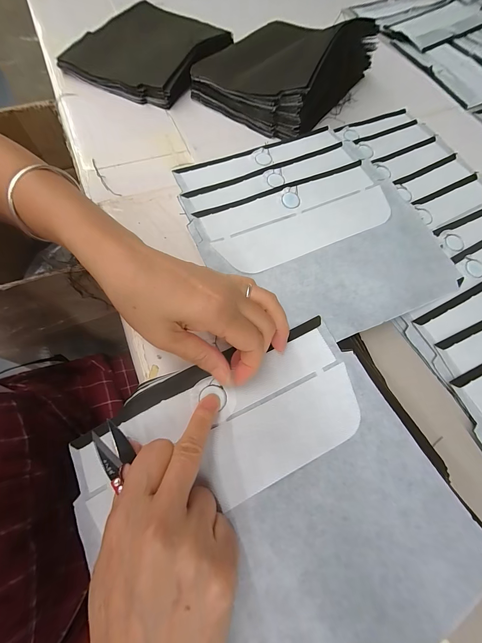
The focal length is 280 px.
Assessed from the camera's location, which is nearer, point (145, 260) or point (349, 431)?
point (145, 260)

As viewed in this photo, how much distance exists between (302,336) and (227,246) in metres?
0.129

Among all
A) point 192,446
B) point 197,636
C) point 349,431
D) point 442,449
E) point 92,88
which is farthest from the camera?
point 92,88

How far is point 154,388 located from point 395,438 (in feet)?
0.637

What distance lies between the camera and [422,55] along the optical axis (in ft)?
1.713

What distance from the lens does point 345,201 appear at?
1.090 ft

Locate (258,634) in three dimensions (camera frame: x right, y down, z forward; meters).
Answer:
(0.010, 0.175, 0.154)

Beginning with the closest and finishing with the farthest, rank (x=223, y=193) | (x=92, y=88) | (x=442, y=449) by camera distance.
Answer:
(x=442, y=449) < (x=223, y=193) < (x=92, y=88)

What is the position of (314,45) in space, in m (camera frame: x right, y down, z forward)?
(0.104, -0.392, 0.393)

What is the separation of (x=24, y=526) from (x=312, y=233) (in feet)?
1.225

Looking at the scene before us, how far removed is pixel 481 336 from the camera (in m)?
0.277

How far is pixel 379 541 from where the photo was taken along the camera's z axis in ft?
0.568

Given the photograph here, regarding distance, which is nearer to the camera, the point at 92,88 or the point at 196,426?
the point at 196,426

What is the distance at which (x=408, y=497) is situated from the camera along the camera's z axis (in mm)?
191

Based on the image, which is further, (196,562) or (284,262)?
(284,262)

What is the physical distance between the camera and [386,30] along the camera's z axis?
0.541 meters

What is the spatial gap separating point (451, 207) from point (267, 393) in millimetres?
334

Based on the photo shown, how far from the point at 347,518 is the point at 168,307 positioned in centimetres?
17.9

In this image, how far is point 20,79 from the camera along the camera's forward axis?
114.1 centimetres

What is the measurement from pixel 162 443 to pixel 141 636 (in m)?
0.085

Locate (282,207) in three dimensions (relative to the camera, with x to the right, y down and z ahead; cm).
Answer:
(4.9, -13.4, 32.5)

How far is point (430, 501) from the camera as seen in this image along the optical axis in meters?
0.191

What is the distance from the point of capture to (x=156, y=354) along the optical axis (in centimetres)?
25.3
